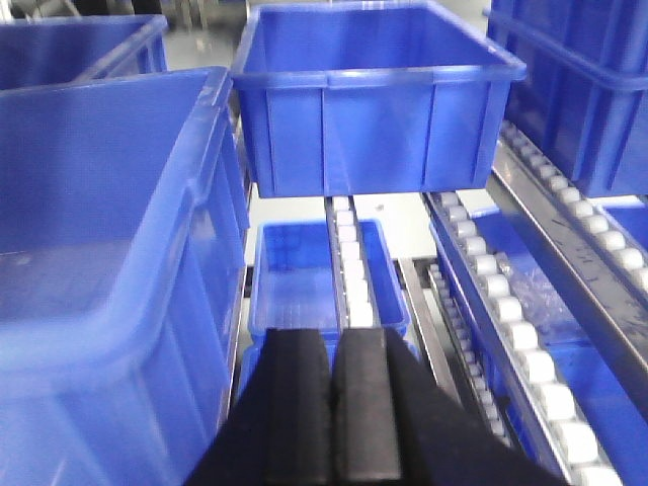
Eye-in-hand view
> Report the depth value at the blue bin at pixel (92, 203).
51.5 cm.
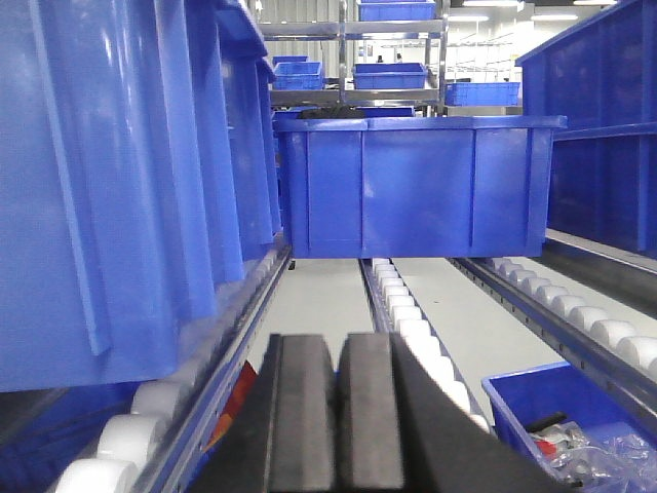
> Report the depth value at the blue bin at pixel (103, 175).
21.0 cm.
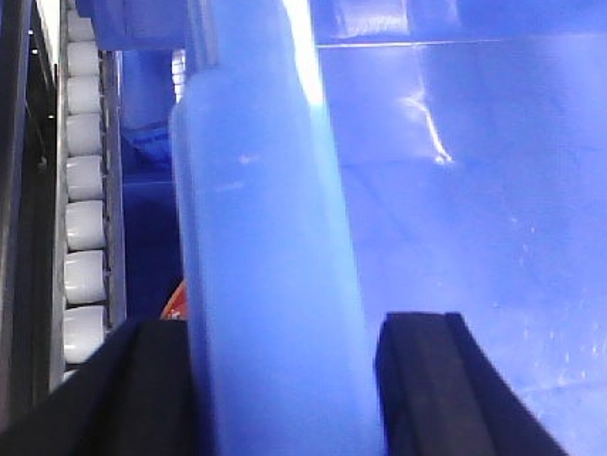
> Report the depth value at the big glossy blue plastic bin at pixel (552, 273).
29.9 cm.
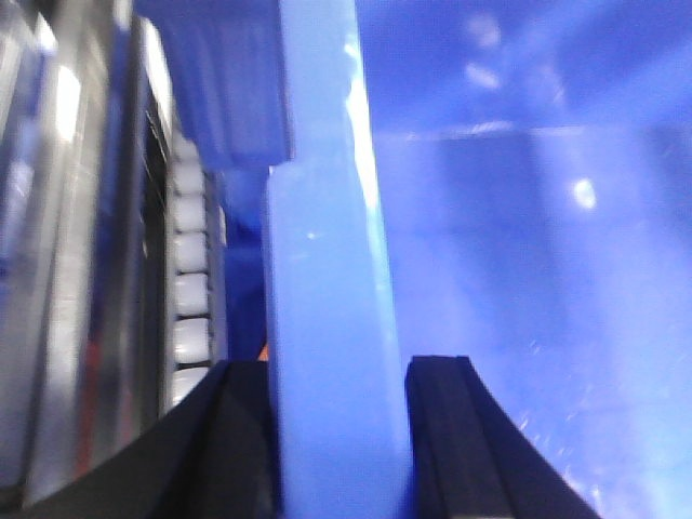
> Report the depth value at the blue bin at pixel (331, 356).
8.5 cm.
